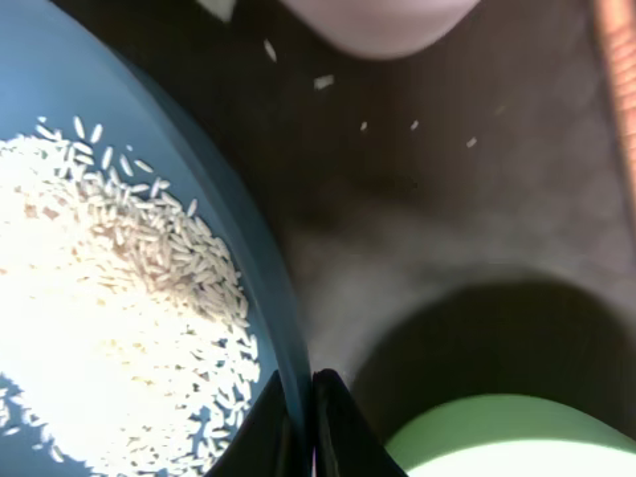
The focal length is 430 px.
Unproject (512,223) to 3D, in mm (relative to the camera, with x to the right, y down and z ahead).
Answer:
(63, -5, 142)

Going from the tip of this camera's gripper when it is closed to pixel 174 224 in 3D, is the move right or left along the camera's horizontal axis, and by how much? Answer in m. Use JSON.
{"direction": "left", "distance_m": 0.041}

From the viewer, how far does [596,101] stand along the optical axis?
133 mm

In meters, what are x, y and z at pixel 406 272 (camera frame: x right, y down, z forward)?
(0.030, 0.012, 0.149)

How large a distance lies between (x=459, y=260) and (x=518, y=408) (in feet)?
0.16

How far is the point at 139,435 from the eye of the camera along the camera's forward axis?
0.500 ft

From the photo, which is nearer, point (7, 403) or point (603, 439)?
point (603, 439)

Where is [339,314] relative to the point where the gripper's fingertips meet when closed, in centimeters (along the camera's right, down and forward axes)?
(1.3, -0.7, 6.0)

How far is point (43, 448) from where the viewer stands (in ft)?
0.51

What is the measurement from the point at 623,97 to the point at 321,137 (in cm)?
9.2

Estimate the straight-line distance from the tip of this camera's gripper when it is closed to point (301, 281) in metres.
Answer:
0.06

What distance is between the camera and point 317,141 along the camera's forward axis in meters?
0.15

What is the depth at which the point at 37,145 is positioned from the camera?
0.13m

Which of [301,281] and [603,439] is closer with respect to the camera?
[603,439]

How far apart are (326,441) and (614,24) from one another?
14.1 cm

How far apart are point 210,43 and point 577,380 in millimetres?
169

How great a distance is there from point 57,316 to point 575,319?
175 millimetres

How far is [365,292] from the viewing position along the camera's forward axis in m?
0.15

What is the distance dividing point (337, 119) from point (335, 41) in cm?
2.5

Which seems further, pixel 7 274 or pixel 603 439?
pixel 7 274

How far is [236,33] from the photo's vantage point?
5.76 inches

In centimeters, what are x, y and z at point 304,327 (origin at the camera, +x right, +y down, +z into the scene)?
(-0.5, 3.3, 15.8)

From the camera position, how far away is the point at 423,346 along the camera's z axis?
0.498ft

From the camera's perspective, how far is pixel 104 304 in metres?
0.14

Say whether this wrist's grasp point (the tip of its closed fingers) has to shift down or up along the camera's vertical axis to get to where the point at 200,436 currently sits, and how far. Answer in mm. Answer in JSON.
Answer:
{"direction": "down", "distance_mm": 36}
